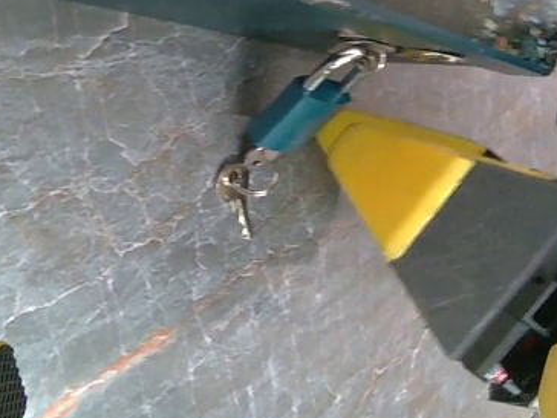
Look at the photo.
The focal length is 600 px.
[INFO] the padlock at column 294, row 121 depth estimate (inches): 7.3
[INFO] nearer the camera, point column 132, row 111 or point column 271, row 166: point column 132, row 111
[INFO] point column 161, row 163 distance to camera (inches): 6.8
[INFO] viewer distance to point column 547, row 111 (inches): 19.3
